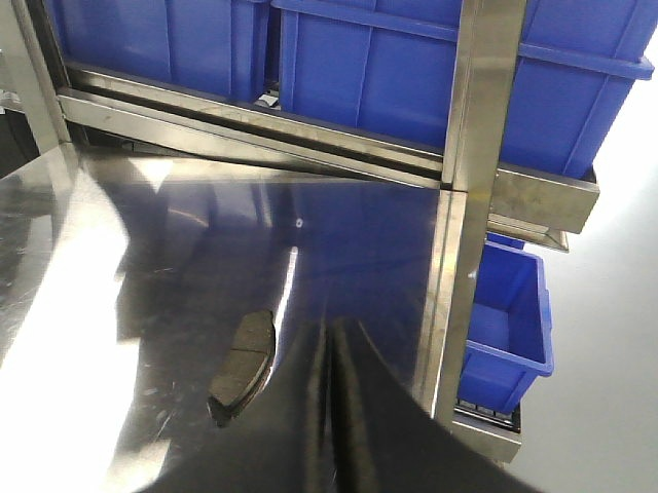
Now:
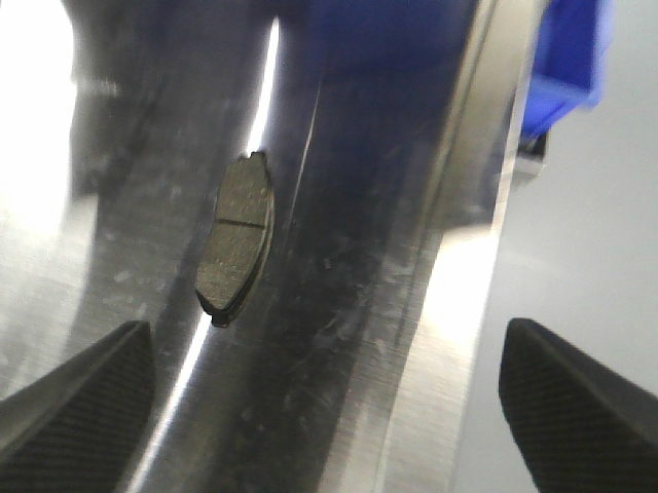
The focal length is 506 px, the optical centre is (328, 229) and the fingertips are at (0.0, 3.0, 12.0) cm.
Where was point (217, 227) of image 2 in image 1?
[231, 353]
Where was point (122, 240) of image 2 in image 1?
[156, 368]
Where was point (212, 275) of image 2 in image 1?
[223, 383]
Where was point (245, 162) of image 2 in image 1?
[257, 314]
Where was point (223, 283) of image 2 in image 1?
[231, 388]
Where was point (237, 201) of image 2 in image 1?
[248, 336]
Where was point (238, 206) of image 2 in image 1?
[248, 340]
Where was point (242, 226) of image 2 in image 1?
[250, 352]
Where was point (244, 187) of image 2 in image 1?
[254, 328]
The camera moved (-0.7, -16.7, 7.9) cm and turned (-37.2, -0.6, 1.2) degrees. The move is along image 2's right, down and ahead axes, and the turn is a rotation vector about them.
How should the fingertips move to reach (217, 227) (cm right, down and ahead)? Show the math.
Same point in image 1: (231, 353)
Lens distortion: small
With the camera's turn undone = (231, 353) rotated by (37.2, 0.6, -1.2) degrees = (230, 12)
Shift in y = 12 - 227 = -215 px
Pixels from centre = 12 - 229 = -217 px
Depth = (focal length * move down - pixels from centre * move ahead) / shift = (506 * (-16.7) - (-217) * 7.9) / (-215) = (-8450.2 - (-1714.3)) / (-215) = -6735.9 / (-215) = 31.3 cm
Right of the camera = (x - centre x) * depth / focal length = (217 - 328) * 31.3 / 506 = -6.9 cm
Down from the camera = (y - centre y) * depth / focal length = (227 - 229) * 31.3 / 506 = -0.1 cm
From the fingertips = (right, down, depth) - fingertips = (-6.9, -0.1, 31.3) - (0.0, 3.0, 12.0) = (-6.9, -3.1, 19.3) cm
Would closing now pinch that exact spot? no
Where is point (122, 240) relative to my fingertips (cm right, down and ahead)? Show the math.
Same point in image 1: (156, 368)
Lens distortion: small
With the camera's turn undone = (156, 368) rotated by (37.2, 0.6, -1.2) degrees = (155, 30)
Shift in y = 30 - 240 = -210 px
Pixels from centre = 30 - 229 = -199 px
Depth = (focal length * move down - pixels from centre * move ahead) / shift = (506 * (-16.7) - (-199) * 7.9) / (-210) = (-8450.2 - (-1572.1)) / (-210) = -6878.1 / (-210) = 32.8 cm
Right of the camera: about -13.2 cm
Down from the camera: about 0.7 cm
From the fingertips = (right, down, depth) - fingertips = (-13.2, 0.7, 32.8) - (0.0, 3.0, 12.0) = (-13.2, -2.3, 20.8) cm
Would closing now pinch that exact spot? no
